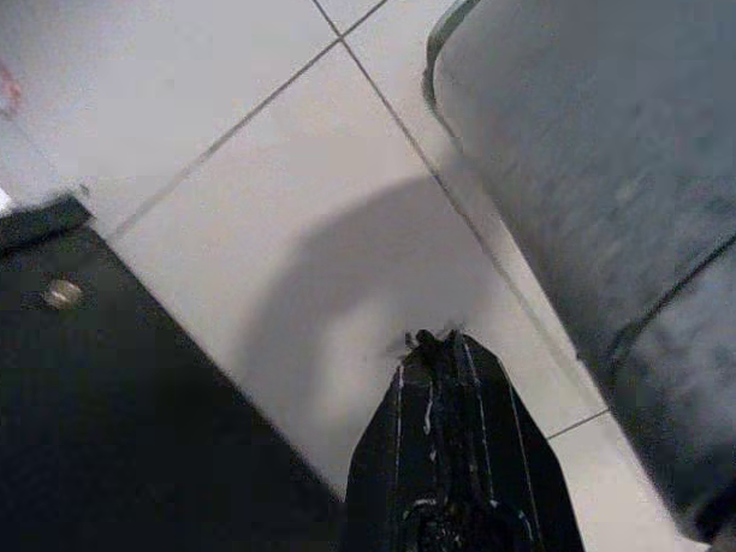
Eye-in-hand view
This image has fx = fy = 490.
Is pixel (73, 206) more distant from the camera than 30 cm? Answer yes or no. yes
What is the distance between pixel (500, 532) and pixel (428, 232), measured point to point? 55.8 cm
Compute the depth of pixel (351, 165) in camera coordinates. 60.1 cm
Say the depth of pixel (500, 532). 6.6 cm
